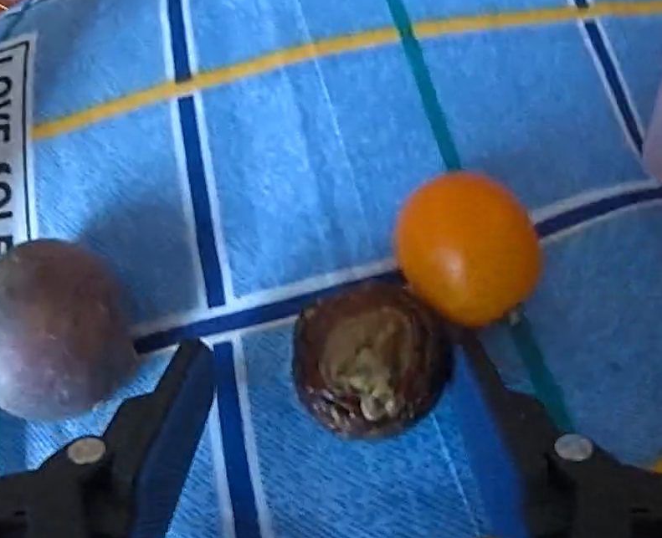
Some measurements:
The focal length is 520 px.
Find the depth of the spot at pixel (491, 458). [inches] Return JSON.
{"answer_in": 3.3}
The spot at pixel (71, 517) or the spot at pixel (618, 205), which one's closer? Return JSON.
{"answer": "spot at pixel (71, 517)"}
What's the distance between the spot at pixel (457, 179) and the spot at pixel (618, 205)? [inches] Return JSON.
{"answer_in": 2.5}
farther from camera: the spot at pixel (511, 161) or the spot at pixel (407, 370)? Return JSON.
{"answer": "spot at pixel (511, 161)"}
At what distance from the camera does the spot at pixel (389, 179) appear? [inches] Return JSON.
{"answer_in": 6.0}
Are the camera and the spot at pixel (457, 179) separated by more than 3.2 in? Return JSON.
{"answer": true}
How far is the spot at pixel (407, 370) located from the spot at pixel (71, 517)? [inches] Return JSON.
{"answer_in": 2.9}
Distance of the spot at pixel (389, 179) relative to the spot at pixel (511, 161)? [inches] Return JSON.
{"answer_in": 1.6}
